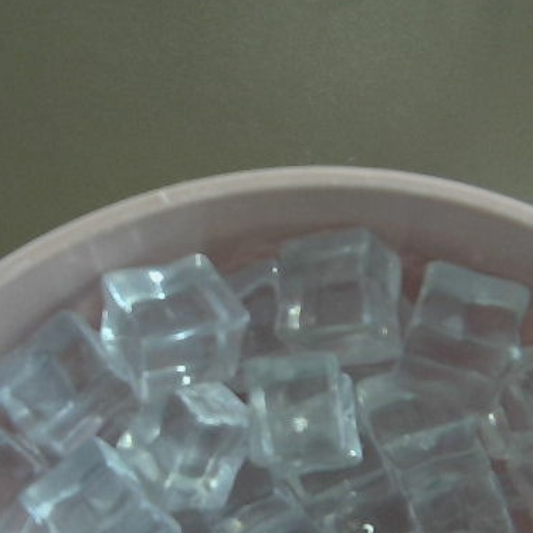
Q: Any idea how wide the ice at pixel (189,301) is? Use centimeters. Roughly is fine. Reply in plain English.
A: The ice at pixel (189,301): about 3 cm.
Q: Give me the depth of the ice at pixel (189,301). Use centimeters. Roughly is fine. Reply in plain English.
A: 14 cm or so.
